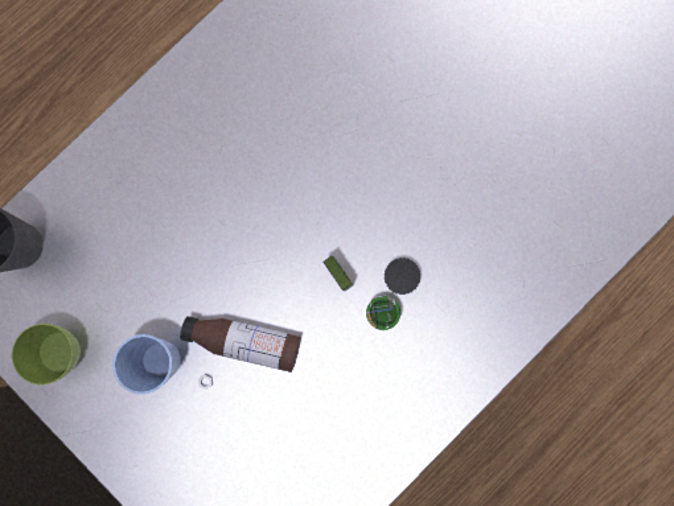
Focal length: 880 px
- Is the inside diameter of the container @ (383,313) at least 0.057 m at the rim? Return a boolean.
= False
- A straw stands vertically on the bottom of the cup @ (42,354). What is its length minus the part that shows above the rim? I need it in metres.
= 0.052
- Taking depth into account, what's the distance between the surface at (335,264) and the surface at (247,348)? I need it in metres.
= 0.143
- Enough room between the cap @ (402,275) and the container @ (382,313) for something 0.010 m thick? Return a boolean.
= False
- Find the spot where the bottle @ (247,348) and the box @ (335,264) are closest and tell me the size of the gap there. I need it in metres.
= 0.076
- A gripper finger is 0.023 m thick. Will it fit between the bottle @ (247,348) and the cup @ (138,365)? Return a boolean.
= False
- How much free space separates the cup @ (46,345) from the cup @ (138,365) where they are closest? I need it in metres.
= 0.056
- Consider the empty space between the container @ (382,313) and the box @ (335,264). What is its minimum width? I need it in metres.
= 0.029
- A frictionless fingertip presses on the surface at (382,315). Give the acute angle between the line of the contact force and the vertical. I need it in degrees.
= 1
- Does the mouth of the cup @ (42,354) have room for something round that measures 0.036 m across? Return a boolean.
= True
